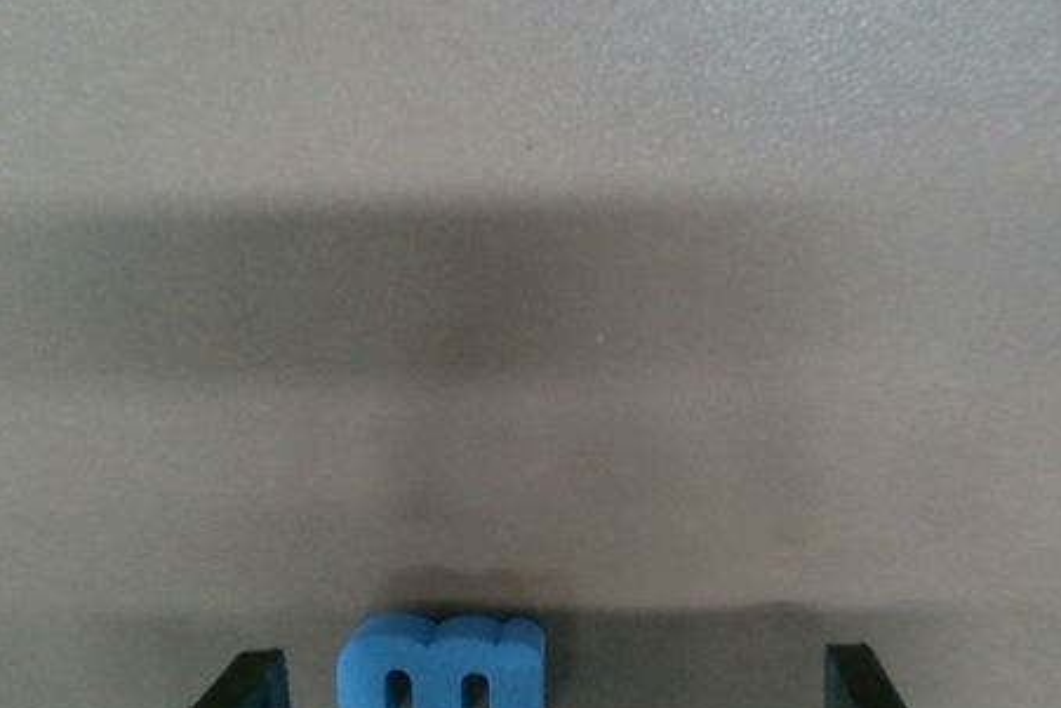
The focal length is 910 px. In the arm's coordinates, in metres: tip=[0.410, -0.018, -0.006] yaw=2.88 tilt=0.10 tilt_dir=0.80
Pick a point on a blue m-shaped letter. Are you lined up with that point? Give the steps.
Blue m-shaped letter: at (443, 685)
Spot straight below the gripper: (561, 652)
Error right in the image: about -0.020 m
Error up in the image: about 0.000 m
Image right, in the arm's axes = (cos(yaw), sin(yaw)) = (cos(2.88), sin(2.88)) = (-0.966, 0.259)
Image up, in the arm's axes = (-sin(yaw), cos(yaw)) = (-0.259, -0.966)
Move = error right * image right + error up * image up = -0.020 * (-0.966, 0.259) + 0.000 * (-0.259, -0.966) = (0.019, -0.005) m
Goal = tip + move = (0.410, -0.018) + (0.019, -0.005) = (0.429, -0.023) m
Length of the move = sqrt(0.019^2 + (-0.005)^2) = 0.01965 m
Lined up (within 0.02 m)? 0.01965 < 0.02, so yes
